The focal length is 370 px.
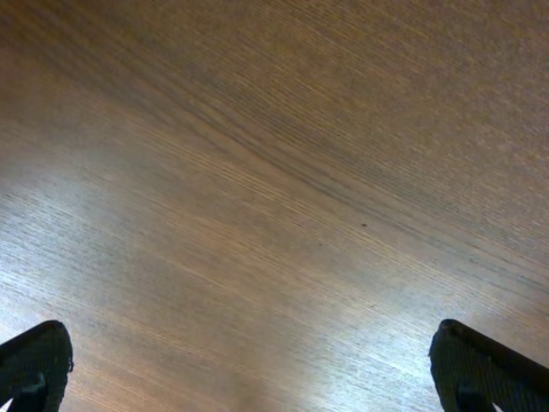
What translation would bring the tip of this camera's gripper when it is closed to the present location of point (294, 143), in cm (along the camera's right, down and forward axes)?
(2.0, -7.8, 16.7)

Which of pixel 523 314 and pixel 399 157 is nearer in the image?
pixel 399 157

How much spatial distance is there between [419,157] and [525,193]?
0.080 metres

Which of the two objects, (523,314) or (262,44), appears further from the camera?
(523,314)

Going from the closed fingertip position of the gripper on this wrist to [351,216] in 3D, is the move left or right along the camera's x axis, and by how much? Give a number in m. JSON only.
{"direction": "right", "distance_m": 0.063}

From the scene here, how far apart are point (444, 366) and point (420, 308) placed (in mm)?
226

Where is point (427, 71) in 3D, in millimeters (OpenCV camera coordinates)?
(98, -87, 244)

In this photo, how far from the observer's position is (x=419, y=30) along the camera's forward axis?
0.236m

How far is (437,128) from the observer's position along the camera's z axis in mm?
255

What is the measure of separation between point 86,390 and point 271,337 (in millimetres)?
195

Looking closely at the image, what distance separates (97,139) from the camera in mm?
267

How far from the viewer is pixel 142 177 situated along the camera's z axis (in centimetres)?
27.5

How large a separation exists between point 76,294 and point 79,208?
8.2 centimetres

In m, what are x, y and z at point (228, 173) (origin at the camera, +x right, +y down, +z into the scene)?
(-0.034, -0.024, 0.271)

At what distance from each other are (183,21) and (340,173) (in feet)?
0.482

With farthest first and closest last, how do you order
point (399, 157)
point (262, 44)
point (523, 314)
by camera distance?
point (523, 314), point (399, 157), point (262, 44)

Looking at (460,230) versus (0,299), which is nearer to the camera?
(460,230)

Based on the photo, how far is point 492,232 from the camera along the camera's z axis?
278mm

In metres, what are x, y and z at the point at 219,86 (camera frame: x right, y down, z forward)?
(-0.038, -0.081, 0.251)

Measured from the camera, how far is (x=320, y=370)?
0.326 metres

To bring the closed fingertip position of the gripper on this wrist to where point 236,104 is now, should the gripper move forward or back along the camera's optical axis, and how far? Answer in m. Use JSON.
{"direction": "forward", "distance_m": 0.160}

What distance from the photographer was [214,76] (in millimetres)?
249

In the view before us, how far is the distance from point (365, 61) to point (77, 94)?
20.0cm

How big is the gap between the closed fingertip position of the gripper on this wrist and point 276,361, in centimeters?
25.2

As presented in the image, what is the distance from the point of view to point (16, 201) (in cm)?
28.6

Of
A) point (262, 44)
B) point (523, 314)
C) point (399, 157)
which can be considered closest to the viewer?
point (262, 44)

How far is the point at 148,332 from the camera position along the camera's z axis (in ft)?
1.056
